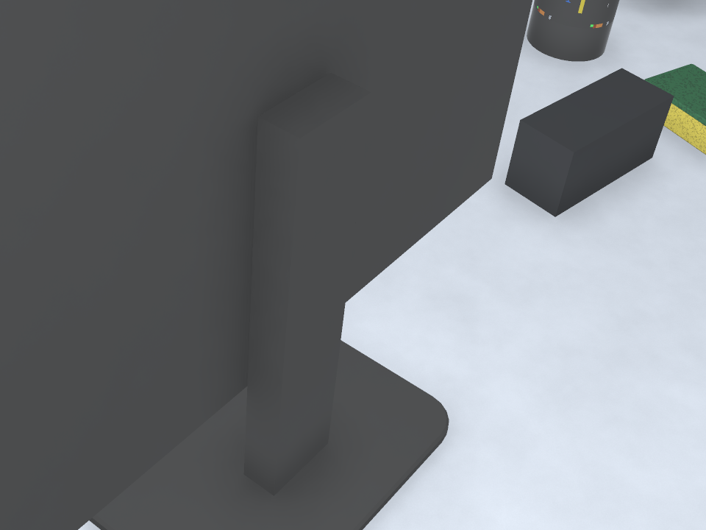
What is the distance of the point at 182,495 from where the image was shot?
0.635 m

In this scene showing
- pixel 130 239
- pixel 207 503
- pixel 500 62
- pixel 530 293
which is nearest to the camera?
pixel 130 239

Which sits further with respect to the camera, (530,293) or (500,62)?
(530,293)

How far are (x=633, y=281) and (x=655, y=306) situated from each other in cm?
3.1

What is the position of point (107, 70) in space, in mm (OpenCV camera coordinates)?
(-91, -72, 379)

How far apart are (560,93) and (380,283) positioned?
0.364 m

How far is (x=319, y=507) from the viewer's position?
2.091 ft

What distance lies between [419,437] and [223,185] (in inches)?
10.96

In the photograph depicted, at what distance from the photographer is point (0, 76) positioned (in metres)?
0.338

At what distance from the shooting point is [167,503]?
0.629 metres

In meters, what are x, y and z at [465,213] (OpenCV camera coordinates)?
(0.097, -0.045, 0.890)

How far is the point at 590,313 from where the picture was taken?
809mm

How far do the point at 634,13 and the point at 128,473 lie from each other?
905 millimetres

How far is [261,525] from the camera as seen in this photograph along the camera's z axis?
62.3cm

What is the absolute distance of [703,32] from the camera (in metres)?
1.187

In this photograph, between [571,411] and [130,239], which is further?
[571,411]

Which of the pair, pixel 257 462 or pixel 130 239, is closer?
pixel 130 239

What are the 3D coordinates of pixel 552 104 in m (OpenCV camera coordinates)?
(0.176, -0.141, 0.905)

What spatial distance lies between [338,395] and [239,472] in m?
0.093

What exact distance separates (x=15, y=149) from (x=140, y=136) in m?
0.063

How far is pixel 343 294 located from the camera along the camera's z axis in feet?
1.915

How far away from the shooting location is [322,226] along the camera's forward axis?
52.1 cm

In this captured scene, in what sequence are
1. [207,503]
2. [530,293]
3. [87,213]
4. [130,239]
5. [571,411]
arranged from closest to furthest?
1. [87,213]
2. [130,239]
3. [207,503]
4. [571,411]
5. [530,293]
